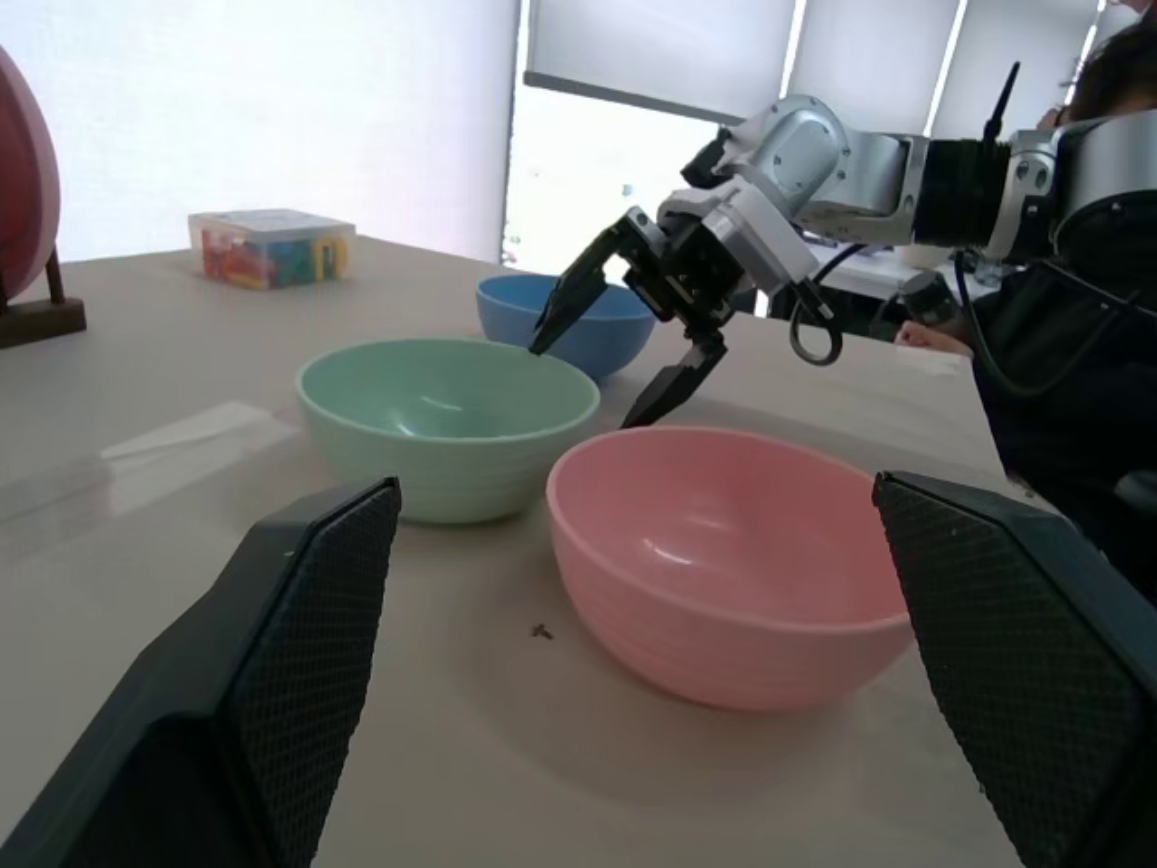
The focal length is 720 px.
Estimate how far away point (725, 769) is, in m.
0.207
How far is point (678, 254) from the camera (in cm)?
36.5
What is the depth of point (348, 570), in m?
0.082
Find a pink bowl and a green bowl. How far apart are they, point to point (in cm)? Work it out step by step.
Pink bowl: pixel (725, 561), depth ≈ 29.5 cm
Green bowl: pixel (467, 420), depth ≈ 39.3 cm
Difference in the image plane ≈ 13.6 cm
Depth difference = 39.3 − 29.5 = 9.8 cm
Distance = √(difference in the image plane² + depth difference²) = √(13.6² + 9.8²) = 16.8 cm
